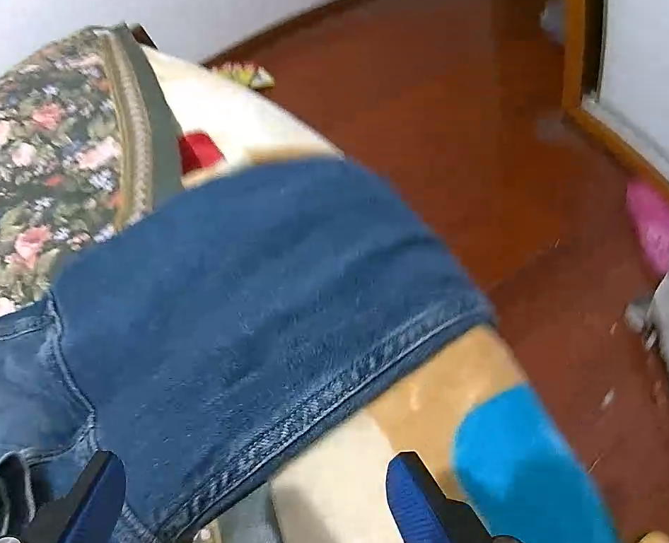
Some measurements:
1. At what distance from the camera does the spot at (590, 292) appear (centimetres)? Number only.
70.5
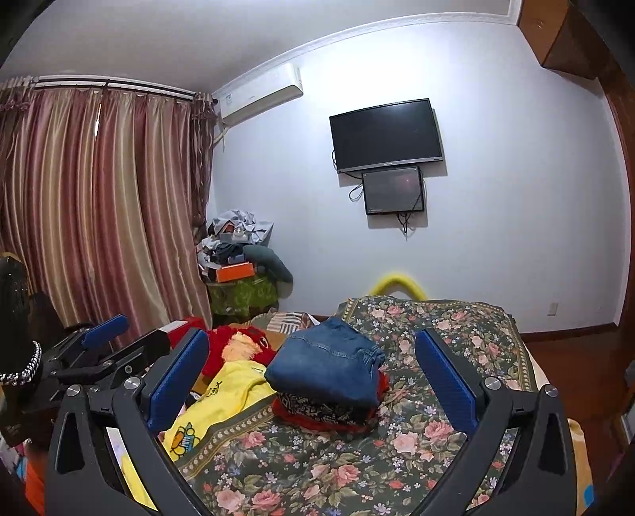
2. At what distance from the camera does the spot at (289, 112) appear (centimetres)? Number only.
173.4
